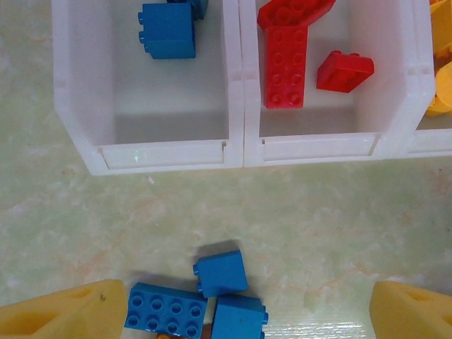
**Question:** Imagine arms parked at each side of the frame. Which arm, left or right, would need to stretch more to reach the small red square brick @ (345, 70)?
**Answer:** Left

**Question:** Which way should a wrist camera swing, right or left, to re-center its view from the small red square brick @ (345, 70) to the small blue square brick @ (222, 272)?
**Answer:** Left

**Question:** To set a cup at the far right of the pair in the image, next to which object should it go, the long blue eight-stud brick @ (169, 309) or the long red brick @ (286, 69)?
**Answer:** The long red brick

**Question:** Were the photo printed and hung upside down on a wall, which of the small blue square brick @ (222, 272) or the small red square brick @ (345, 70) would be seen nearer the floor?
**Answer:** The small red square brick

